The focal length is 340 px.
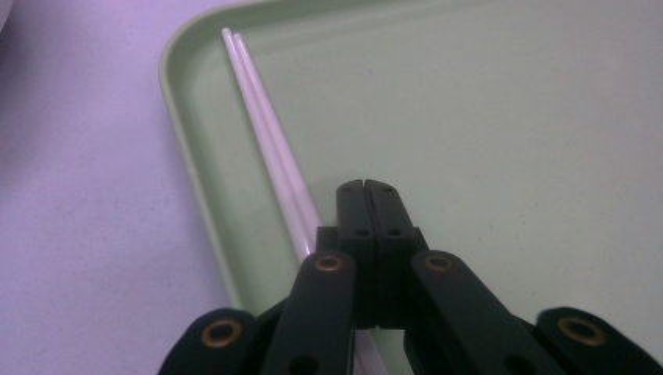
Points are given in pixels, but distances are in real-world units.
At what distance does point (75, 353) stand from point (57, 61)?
0.109 meters

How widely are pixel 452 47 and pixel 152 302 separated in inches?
6.33

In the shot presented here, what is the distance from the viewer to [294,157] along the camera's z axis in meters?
0.124

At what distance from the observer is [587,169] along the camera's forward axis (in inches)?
5.50

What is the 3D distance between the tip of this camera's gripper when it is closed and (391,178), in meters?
0.020

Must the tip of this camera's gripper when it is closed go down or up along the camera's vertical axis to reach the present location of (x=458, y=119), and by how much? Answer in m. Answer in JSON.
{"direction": "up", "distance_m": 0.036}

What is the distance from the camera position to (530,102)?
152mm

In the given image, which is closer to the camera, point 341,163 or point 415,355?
point 415,355

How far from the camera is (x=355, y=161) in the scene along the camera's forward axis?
12.6cm

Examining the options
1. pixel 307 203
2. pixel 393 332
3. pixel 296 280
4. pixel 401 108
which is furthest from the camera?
pixel 401 108

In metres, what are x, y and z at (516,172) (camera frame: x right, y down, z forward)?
(0.073, -0.006, 0.134)

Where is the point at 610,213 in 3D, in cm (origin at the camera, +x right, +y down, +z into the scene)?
(10.9, 1.0, 13.2)

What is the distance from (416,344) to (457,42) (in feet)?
0.473

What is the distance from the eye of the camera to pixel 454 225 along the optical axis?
121mm

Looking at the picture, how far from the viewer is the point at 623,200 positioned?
0.443 ft

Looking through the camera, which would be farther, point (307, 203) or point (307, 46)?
point (307, 46)

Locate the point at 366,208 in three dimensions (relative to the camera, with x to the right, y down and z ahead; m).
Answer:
(0.009, 0.005, 0.088)

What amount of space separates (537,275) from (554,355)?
7.6 centimetres

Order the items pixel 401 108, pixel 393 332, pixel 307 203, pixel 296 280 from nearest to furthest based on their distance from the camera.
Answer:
pixel 296 280, pixel 393 332, pixel 307 203, pixel 401 108

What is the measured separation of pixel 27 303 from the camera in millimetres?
95

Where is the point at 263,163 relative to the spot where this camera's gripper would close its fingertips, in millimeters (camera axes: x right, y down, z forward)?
(-34, -16, 8)

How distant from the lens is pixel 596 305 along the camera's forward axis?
0.378 feet

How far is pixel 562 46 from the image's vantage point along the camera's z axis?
172 millimetres

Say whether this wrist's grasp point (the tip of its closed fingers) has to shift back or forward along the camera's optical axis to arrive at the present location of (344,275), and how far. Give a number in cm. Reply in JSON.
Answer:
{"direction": "back", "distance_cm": 4.8}

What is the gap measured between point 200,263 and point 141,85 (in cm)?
7.7

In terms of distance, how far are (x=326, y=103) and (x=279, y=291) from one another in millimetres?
74

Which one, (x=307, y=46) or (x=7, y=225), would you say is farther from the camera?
(x=307, y=46)
